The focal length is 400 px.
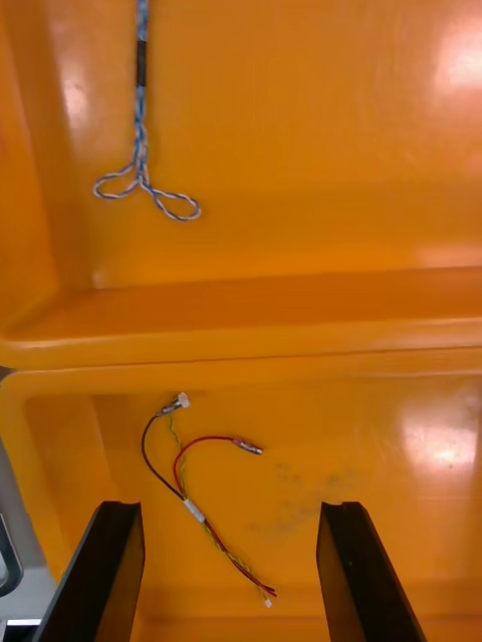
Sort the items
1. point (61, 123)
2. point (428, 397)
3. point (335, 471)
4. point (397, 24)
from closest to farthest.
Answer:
point (397, 24) → point (61, 123) → point (428, 397) → point (335, 471)

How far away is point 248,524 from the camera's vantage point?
303mm

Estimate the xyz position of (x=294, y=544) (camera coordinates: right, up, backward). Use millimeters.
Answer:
(49, -176, -310)

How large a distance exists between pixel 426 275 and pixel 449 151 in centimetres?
6.6

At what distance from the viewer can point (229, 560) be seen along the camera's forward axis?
31.9 centimetres

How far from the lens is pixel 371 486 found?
28.7cm

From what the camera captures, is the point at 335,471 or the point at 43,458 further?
the point at 335,471

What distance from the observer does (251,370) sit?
0.185 m

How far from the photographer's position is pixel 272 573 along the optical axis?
1.056 feet

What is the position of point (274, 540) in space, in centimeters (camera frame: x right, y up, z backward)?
(3.3, -17.2, -30.8)

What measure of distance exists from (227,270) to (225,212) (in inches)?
1.31

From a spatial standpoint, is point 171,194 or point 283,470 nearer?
point 171,194

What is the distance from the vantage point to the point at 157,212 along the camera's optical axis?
0.730ft

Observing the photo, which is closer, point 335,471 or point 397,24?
point 397,24

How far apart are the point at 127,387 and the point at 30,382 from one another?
0.047m

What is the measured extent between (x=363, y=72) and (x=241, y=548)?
332 millimetres

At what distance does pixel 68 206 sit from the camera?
22.3 centimetres

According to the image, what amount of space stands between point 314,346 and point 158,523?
0.706 feet

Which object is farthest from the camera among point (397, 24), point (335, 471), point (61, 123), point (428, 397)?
point (335, 471)

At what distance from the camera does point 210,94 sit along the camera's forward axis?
0.657ft

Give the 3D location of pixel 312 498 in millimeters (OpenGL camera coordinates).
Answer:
(59, -131, -292)

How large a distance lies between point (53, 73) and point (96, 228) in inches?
3.11

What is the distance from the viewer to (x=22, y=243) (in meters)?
0.205
